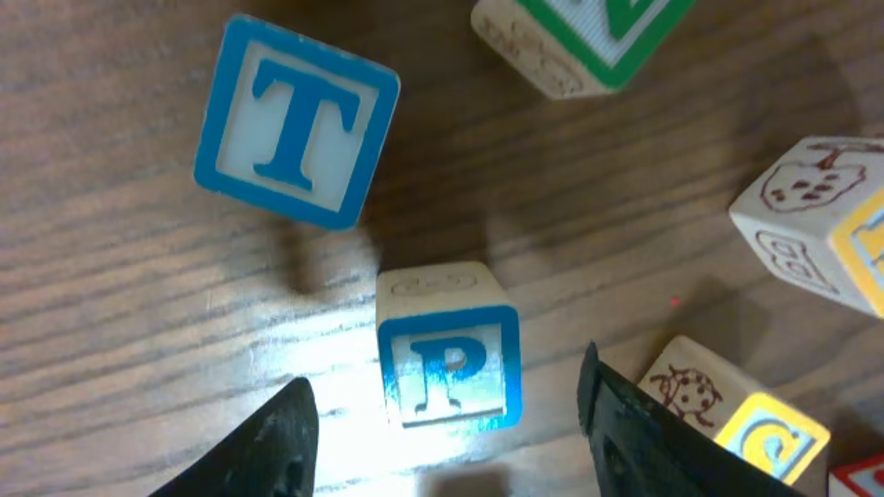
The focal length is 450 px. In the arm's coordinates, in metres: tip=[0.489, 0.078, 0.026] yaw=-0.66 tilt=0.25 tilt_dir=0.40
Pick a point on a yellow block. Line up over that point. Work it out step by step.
Yellow block: at (771, 435)
Spot straight below the gripper: (436, 407)
Gap right in the image ≈ 0.084 m
Gap up in the image ≈ -0.016 m
Image right, in the arm's axes = (cos(yaw), sin(yaw)) = (cos(-0.66), sin(-0.66)) = (0.790, -0.613)
Image up, in the arm's axes = (-sin(yaw), cos(yaw)) = (0.613, 0.790)
Move = gap right × image right + gap up × image up = 0.084 × (0.790, -0.613) + (-0.016) × (0.613, 0.790) = (0.057, -0.064) m
Target = tip + move = (0.489, 0.078) + (0.057, -0.064) = (0.546, 0.014) m
Length of the move = √(0.057² + (-0.064)²) = 0.086 m
Already lined up (within 0.02 m)? 0.086 ≥ 0.02, so no
